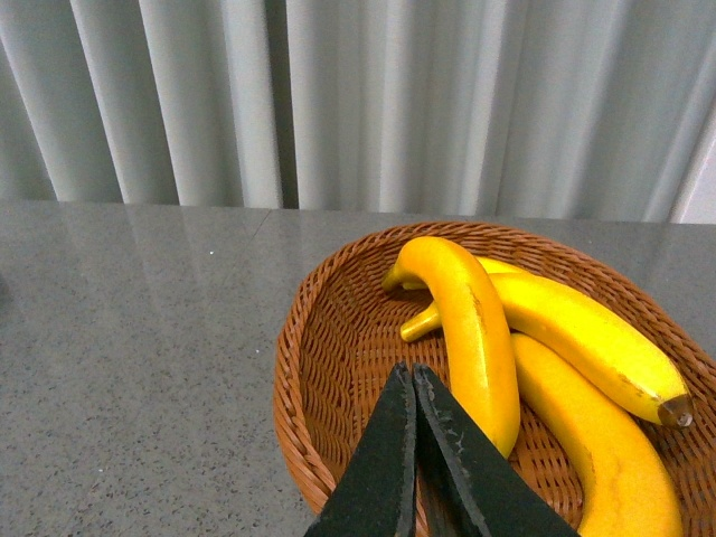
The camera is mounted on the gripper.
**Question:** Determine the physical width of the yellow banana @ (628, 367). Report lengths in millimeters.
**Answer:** 40 mm

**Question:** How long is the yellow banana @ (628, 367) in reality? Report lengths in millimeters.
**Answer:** 146 mm

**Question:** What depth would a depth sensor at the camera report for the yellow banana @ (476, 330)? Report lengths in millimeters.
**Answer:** 272 mm

